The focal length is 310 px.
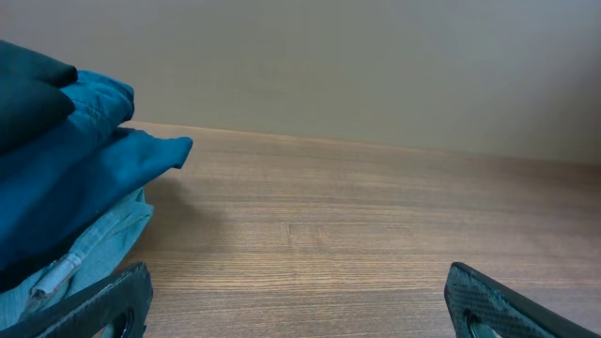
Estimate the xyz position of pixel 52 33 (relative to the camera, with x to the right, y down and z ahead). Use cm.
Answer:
(-39.4, -21.6, 47.7)

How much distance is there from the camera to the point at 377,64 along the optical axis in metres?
0.576

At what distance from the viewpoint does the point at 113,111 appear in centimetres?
26.2

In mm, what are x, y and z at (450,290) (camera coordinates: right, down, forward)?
(46, 37, 93)

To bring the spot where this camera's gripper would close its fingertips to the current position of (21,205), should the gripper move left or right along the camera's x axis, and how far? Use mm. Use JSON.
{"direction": "left", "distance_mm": 156}

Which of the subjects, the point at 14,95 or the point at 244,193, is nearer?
the point at 14,95

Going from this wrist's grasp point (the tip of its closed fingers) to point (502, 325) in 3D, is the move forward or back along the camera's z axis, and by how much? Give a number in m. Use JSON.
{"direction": "back", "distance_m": 0.026}

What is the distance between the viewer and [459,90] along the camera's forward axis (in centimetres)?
63.0

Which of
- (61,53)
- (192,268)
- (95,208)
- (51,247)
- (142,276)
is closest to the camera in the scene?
(142,276)

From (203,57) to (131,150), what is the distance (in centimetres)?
32.6

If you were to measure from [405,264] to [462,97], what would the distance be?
44.3 centimetres

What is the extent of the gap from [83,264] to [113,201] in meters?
0.066

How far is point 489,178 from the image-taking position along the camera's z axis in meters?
0.610

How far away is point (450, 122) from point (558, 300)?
1.348 ft

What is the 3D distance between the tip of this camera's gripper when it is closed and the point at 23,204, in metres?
0.174

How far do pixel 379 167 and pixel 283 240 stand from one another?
28.4 centimetres

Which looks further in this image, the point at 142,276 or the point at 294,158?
the point at 294,158

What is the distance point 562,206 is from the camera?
1.847 ft

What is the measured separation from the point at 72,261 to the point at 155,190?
0.182m

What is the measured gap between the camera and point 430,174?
22.98 inches

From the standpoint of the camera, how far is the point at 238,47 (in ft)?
1.727

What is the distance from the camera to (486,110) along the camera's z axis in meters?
0.665

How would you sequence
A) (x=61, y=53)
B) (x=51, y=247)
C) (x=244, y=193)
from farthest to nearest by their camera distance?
1. (x=61, y=53)
2. (x=244, y=193)
3. (x=51, y=247)

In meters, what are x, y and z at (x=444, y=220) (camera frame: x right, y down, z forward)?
(0.214, 0.075, 0.453)

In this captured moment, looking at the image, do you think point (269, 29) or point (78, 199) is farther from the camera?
point (269, 29)

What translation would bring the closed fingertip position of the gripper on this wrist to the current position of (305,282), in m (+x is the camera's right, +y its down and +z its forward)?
(0.006, 0.081, 0.215)

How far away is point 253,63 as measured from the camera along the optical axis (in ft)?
1.784
